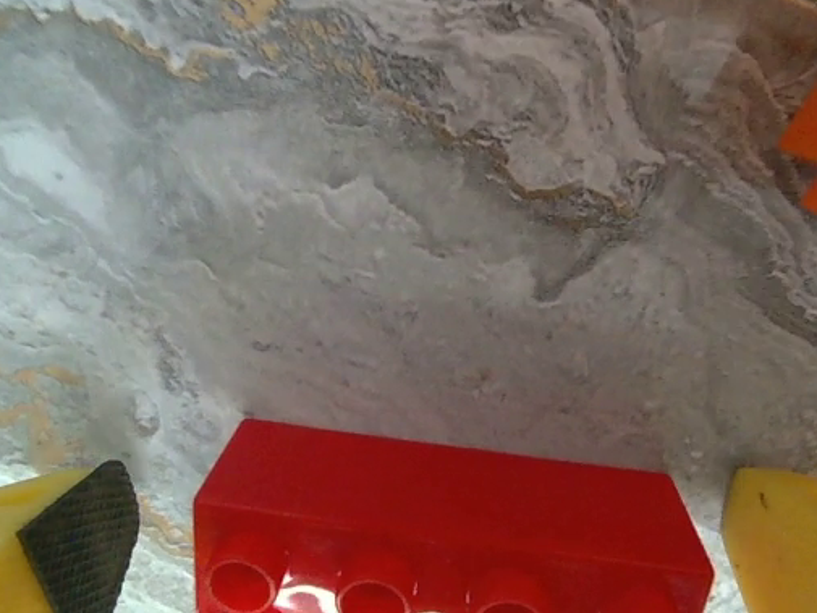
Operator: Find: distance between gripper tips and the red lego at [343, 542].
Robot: 0.019 meters.
